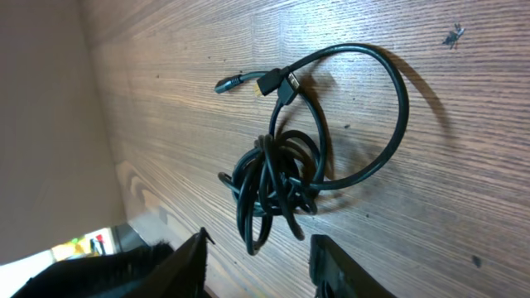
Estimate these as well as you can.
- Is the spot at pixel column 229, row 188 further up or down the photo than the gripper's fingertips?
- Up.
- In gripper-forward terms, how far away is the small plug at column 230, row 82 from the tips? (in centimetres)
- 21 centimetres.
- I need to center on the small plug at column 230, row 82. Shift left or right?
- Left.
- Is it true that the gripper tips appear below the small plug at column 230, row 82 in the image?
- Yes.
